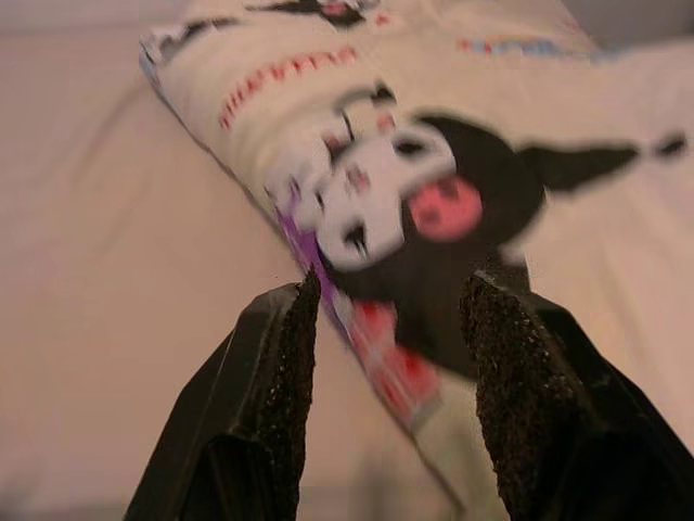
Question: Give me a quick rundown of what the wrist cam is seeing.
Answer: Two dark gripper fingers with rough pads are open at the bottom of the frame. Beyond them is cream fabric printed with a black-and-white cartoon character, lying on a plain pale surface that looks like a bed sheet. The picture is a bit blurry with a warm pinkish tint.

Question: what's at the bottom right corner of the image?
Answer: a black gripper finger

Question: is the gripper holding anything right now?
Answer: No, the fingers are open and empty.

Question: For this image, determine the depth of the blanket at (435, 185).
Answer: 0.279 meters

